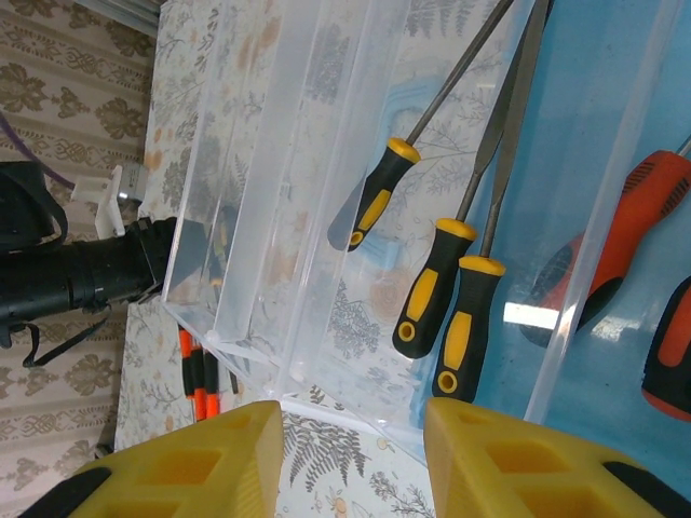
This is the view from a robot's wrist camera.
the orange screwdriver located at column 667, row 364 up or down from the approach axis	Down.
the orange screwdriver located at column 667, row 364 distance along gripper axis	0.060m.
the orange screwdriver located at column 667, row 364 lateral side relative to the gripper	Right.
